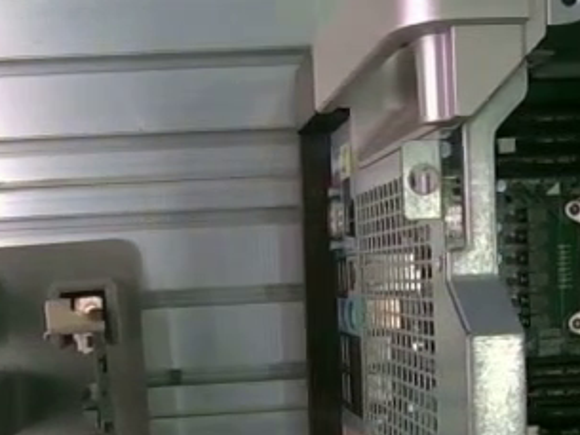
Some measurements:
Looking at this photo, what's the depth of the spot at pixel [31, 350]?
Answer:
35.3 centimetres.
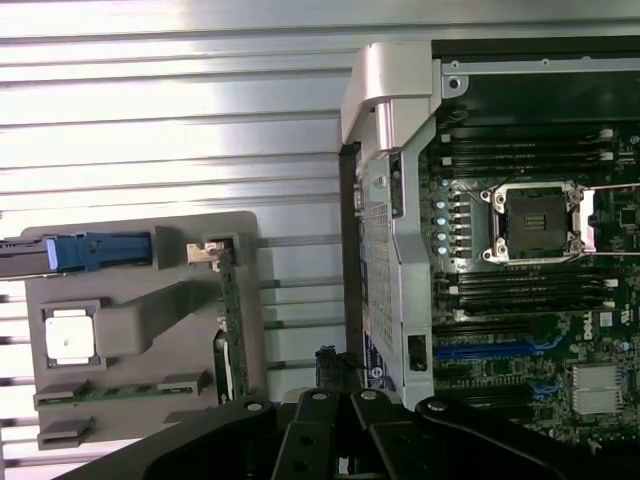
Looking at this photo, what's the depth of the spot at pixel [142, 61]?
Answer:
36.8 centimetres.
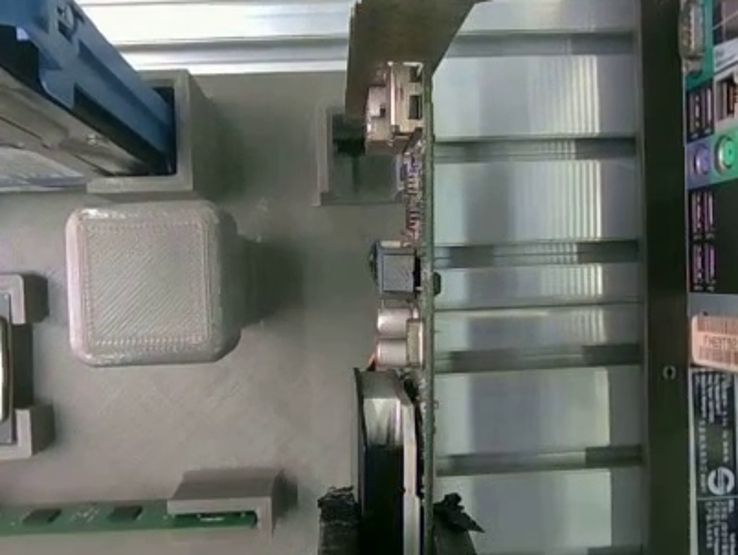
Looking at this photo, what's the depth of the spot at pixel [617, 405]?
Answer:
28.1 centimetres.
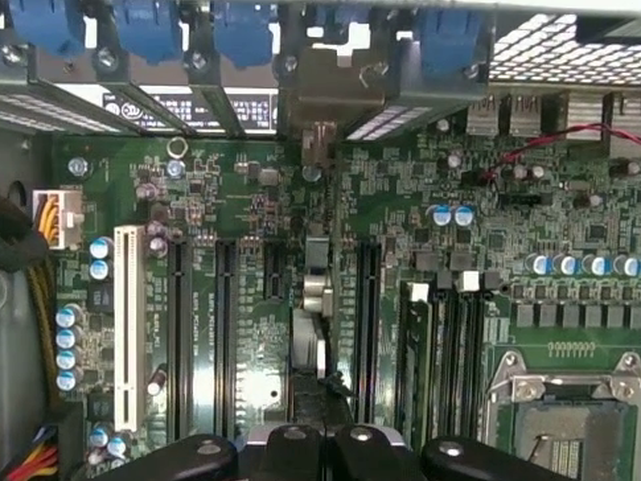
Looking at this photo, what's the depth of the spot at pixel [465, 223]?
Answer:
22.7 centimetres.
